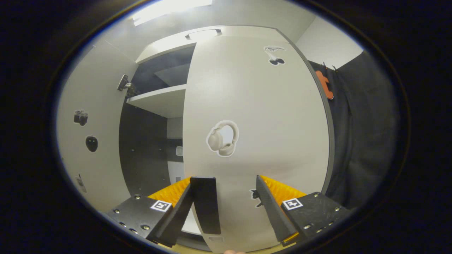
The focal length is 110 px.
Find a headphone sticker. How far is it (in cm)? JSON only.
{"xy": [225, 149], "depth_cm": 15.4}
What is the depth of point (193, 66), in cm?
18.3
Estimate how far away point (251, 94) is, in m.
0.165
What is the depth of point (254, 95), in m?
0.165
